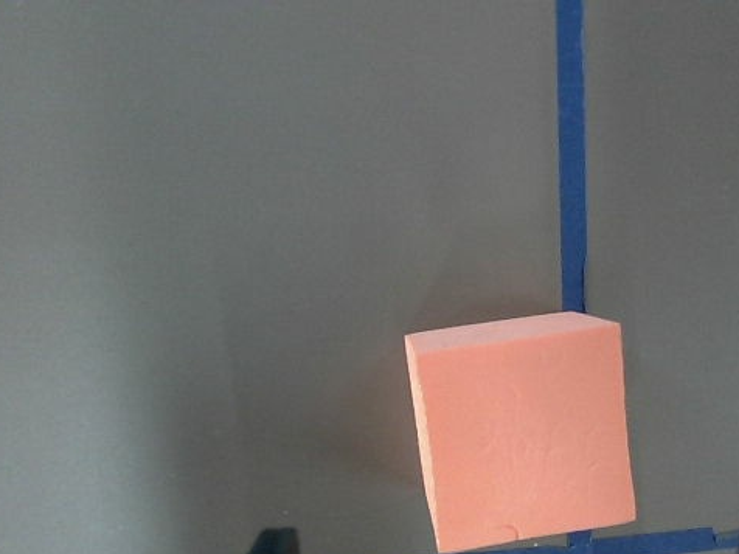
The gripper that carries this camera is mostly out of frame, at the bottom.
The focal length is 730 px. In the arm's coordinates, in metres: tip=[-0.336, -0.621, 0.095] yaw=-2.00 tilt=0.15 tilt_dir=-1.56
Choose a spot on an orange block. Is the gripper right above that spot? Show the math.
Orange block: at (522, 433)
Spot straight below the gripper: (481, 474)
Error right in the image: about 0.012 m
Error up in the image: about 0.011 m
Image right, in the arm's axes = (cos(yaw), sin(yaw)) = (cos(-2.00), sin(-2.00)) = (-0.416, -0.909)
Image up, in the arm's axes = (-sin(yaw), cos(yaw)) = (0.909, -0.416)
Move = error right * image right + error up * image up = 0.012 * (-0.416, -0.909) + 0.011 * (0.909, -0.416) = (0.005, -0.015) m
Target = tip + move = (-0.336, -0.621) + (0.005, -0.015) = (-0.331, -0.636) m
Length of the move = sqrt(0.005^2 + (-0.015)^2) = 0.016 m
Lined up (within 0.02 m)? 0.016 < 0.02, so yes
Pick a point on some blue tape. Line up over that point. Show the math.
Blue tape: at (572, 155)
Spot straight below the gripper: (481, 474)
Error right in the image: about 0.044 m
Error up in the image: about 0.099 m
Image right, in the arm's axes = (cos(yaw), sin(yaw)) = (cos(-2.00), sin(-2.00)) = (-0.416, -0.909)
Image up, in the arm's axes = (-sin(yaw), cos(yaw)) = (0.909, -0.416)
Move = error right * image right + error up * image up = 0.044 * (-0.416, -0.909) + 0.099 * (0.909, -0.416) = (0.072, -0.081) m
Target = tip + move = (-0.336, -0.621) + (0.072, -0.081) = (-0.264, -0.702) m
Length of the move = sqrt(0.072^2 + (-0.081)^2) = 0.108 m
Lined up to begin with (within 0.02 m)? 0.108 >= 0.02, so no
